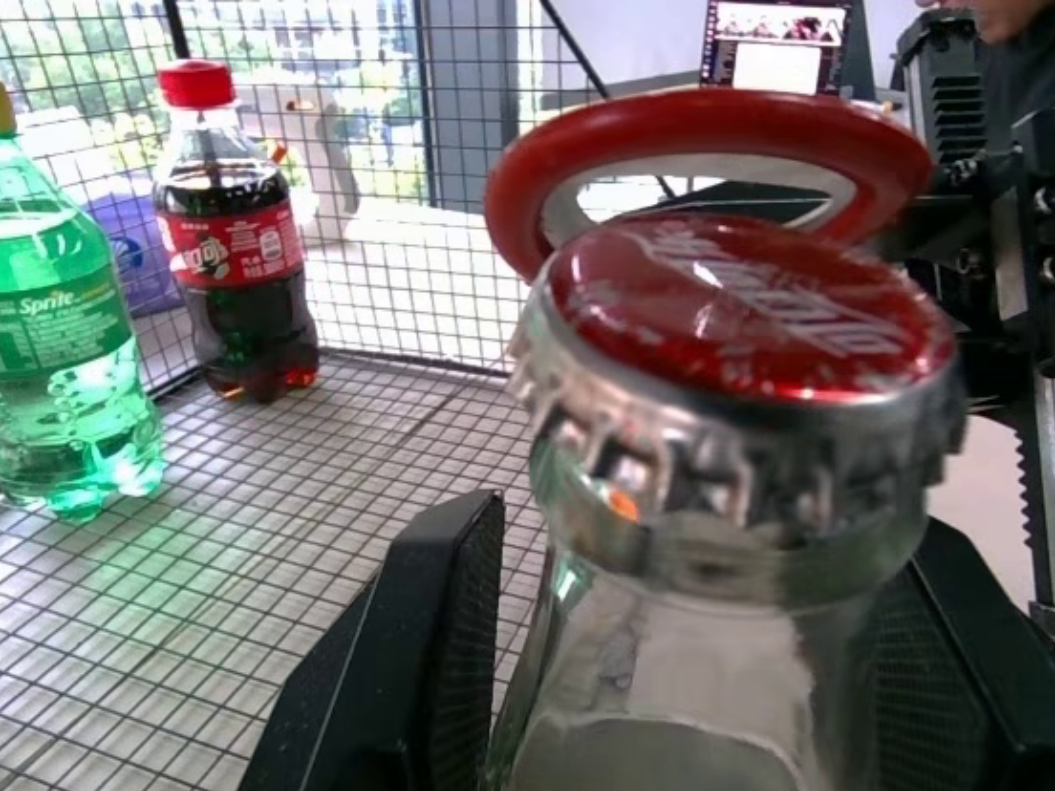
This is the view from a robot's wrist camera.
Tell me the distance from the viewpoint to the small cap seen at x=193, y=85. Approximately 0.321 metres.
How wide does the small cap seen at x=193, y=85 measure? About 0.020 metres.
